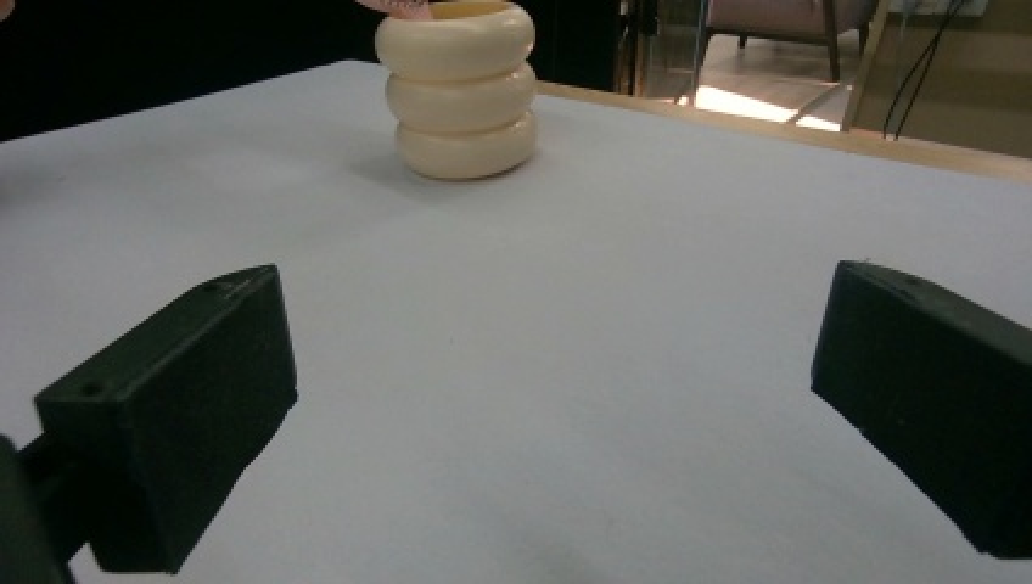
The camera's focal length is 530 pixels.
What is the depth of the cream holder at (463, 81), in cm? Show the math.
Real size ≈ 9.7 cm
Edges: (385, 94), (533, 87)
Size in the image = √((533 - 385)² + (94 - 87)²) = 148 px
Distance = focal length · real size / size in the image = 530 · 9.7 / 148 = 34.7 cm
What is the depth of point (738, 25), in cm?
290.7
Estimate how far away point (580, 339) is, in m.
0.22
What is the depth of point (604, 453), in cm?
17.6
